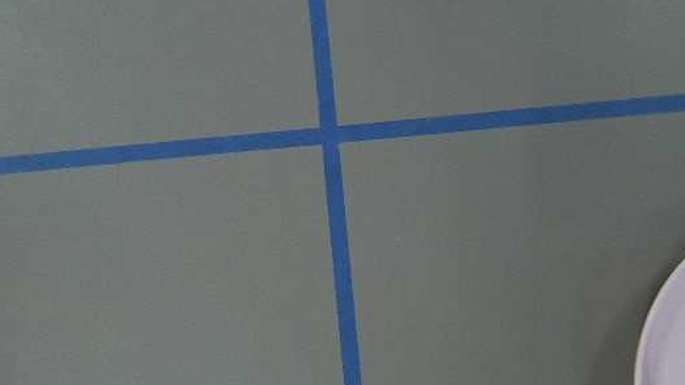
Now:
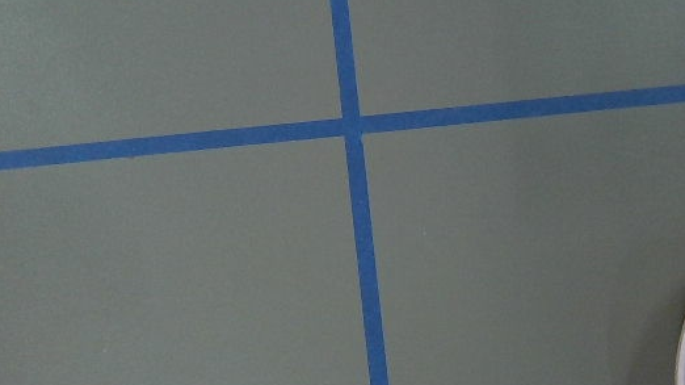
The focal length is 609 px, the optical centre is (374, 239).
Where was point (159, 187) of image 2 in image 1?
[144, 192]
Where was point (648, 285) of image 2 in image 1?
[612, 290]
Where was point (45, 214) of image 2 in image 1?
[34, 218]
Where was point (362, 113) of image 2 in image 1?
[340, 123]
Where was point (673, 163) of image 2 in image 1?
[638, 173]
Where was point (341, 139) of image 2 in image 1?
[319, 148]
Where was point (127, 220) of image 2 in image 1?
[113, 223]
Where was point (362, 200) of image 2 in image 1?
[338, 206]
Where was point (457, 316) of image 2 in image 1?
[428, 318]
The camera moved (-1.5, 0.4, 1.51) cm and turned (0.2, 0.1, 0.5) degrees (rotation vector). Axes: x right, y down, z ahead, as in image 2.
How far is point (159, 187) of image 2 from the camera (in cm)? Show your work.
Same point in image 1: (144, 192)
Lens distortion: small
Without the rotation = (144, 192) rotated by (-0.2, -0.1, -0.5) degrees = (142, 196)
Shift in x = 142 - 159 = -17 px
Pixels from centre = 142 - 374 = -232 px
Depth = (focal length * move right - pixels from centre * move ahead) / shift = (609 * (-1.5) - (-232) * 1.51) / (-17) = (-913.5 - (-350.32)) / (-17) = -563.18 / (-17) = 33.1 cm
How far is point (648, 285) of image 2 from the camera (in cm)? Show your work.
Same point in image 1: (612, 290)
Lens distortion: small
Without the rotation = (612, 290) rotated by (-0.2, -0.1, -0.5) degrees = (611, 290)
Shift in x = 611 - 648 = -37 px
Pixels from centre = 611 - 374 = 237 px
Depth = (focal length * move right - pixels from centre * move ahead) / shift = (609 * (-1.5) - 237 * 1.51) / (-37) = (-913.5 - 357.87) / (-37) = -1271.37 / (-37) = 34.4 cm
